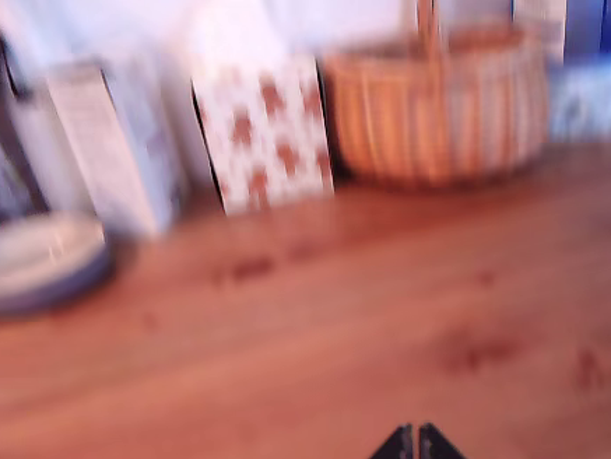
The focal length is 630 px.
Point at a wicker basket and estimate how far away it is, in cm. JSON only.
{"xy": [427, 111], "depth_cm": 57.1}
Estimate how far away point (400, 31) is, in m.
0.704
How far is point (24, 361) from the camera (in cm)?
45.2
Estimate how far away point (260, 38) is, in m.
0.614
